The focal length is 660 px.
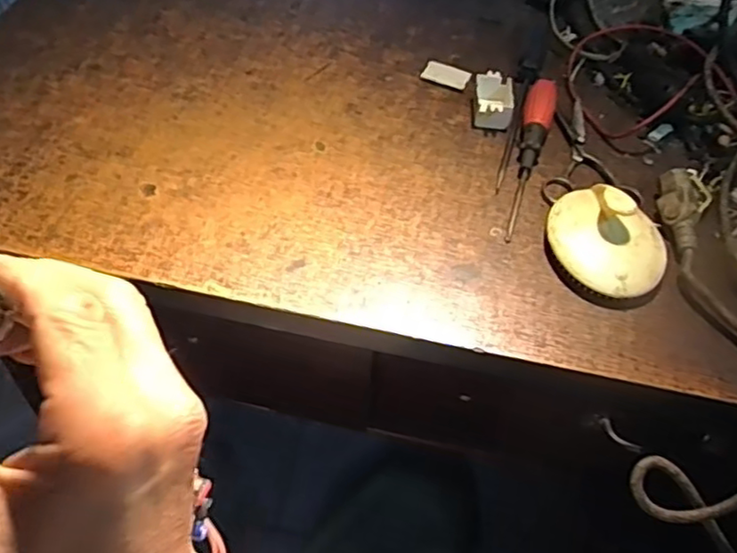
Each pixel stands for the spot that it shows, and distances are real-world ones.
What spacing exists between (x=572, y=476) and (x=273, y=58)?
76.6 centimetres

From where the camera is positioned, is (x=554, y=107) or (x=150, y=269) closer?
(x=150, y=269)

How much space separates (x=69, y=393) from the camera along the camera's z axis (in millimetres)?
198

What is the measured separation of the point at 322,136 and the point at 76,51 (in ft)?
0.75

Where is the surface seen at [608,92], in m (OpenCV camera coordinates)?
(0.213, -0.163, 0.584)

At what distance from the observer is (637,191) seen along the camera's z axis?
0.49m

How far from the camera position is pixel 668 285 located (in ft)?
1.44

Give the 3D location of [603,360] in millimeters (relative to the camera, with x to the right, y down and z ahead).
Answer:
(143, 51, 400)

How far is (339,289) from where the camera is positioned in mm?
415

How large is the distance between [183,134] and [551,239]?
0.28 m

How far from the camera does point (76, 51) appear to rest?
0.56 m

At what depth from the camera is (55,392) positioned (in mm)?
200

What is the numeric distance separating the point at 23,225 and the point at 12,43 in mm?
219

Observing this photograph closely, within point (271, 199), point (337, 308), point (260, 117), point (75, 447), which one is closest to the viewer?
point (75, 447)

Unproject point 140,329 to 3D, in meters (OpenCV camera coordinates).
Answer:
(-0.080, 0.019, 0.235)

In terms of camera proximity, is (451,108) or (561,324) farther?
(451,108)

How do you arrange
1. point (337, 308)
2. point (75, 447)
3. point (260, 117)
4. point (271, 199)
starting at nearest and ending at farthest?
point (75, 447)
point (337, 308)
point (271, 199)
point (260, 117)

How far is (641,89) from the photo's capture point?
58.5 cm

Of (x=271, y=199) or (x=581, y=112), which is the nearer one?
(x=271, y=199)

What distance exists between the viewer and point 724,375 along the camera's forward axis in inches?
15.79

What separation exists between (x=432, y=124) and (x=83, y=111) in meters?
0.27

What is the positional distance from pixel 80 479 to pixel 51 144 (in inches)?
14.00

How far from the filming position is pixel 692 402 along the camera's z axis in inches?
21.46
